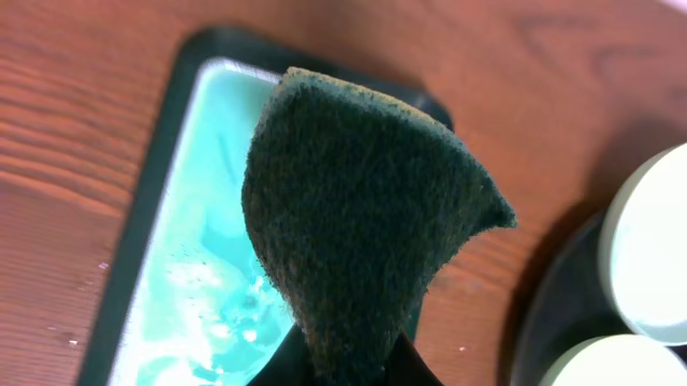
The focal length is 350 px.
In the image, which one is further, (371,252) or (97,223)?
(97,223)

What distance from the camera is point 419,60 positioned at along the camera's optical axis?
11.38 inches

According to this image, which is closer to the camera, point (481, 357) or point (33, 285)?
point (33, 285)

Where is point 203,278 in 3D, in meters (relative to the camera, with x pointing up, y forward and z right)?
(-0.056, 0.232, -0.095)

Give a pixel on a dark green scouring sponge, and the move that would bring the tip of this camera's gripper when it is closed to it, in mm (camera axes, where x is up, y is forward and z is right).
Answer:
(360, 214), offset (30, -26, 4)

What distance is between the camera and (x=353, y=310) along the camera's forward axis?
0.216ft

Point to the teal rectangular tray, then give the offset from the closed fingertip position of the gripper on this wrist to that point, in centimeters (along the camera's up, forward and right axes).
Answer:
(204,267), offset (-1.6, 13.7, -9.4)

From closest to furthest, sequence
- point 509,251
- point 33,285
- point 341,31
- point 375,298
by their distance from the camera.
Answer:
point 375,298 < point 33,285 < point 341,31 < point 509,251

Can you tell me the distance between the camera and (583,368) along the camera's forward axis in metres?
0.300

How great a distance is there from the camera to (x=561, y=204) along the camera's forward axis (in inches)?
12.43

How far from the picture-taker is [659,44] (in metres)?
0.360

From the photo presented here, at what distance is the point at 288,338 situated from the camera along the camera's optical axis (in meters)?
0.070

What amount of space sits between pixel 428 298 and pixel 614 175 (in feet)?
0.741

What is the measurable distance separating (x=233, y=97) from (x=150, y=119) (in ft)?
0.187

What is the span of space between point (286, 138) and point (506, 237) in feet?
0.901

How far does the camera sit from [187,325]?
0.227 meters

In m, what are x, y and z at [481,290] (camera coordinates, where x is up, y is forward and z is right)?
(-0.080, 0.289, 0.112)

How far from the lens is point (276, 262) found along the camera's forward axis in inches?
2.88

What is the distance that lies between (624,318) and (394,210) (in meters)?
0.349
